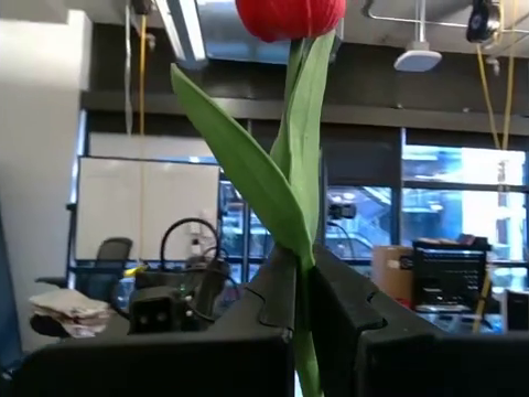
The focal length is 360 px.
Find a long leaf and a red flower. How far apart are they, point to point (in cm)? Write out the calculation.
Long leaf: at (259, 181), depth ≈ 9.9 cm
Red flower: at (279, 20), depth ≈ 10.4 cm
Offset across the image ≈ 4.8 cm
Depth offset = 10.4 − 9.9 = 0.5 cm
Distance = √(offset across the image² + depth offset²) = √(4.8² + 0.5²) = 4.8 cm
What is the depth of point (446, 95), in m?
3.967
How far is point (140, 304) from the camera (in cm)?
38.5
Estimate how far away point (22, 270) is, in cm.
295.5
